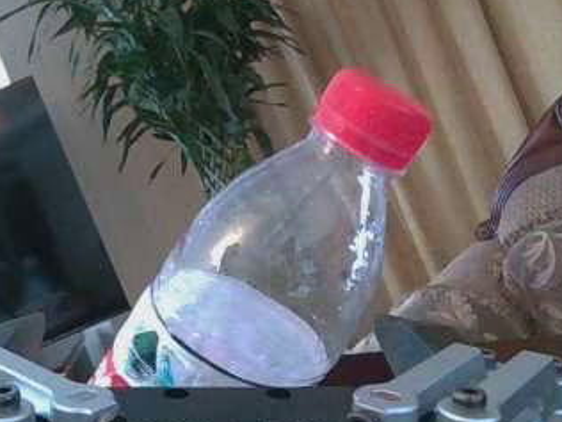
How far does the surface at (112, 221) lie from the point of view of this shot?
113.4 in
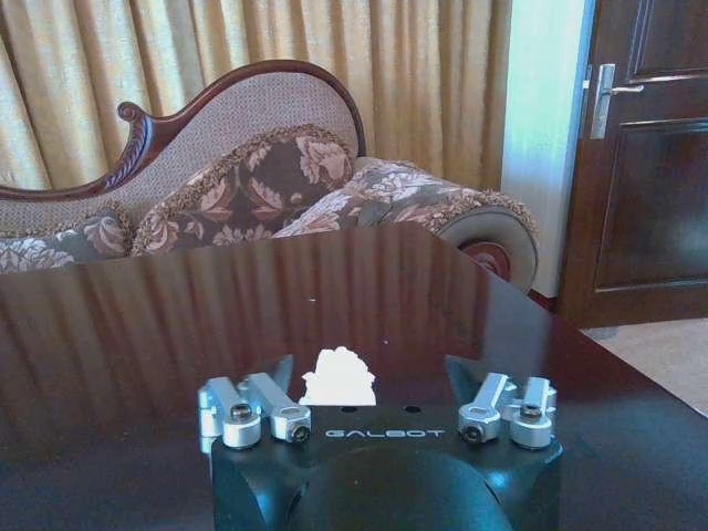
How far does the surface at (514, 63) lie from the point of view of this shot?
72.0 in
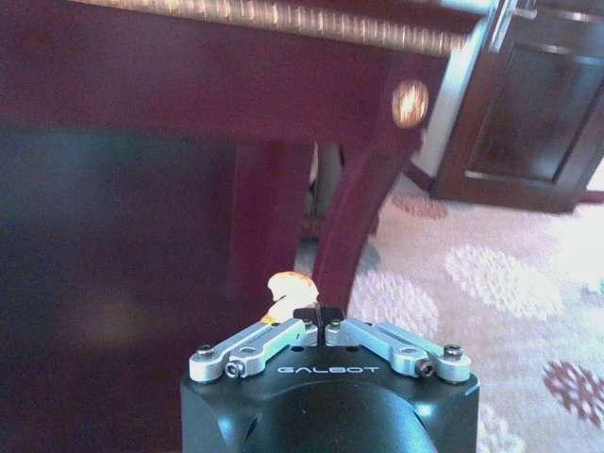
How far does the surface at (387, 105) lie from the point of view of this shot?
16.4 in
